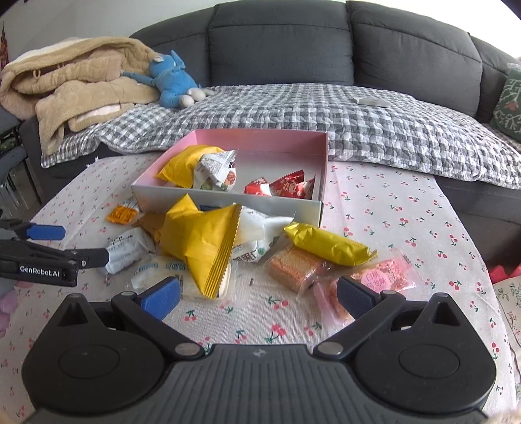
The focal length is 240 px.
### Trimming a strip off just one side edge, which side, left or right, would you crop to cut out the wafer but keep the pink packet near (387, 272)?
left

### From the camera's view, is the claim 'the wafer is not right of the pink packet near (387, 272)' mistaken?
no

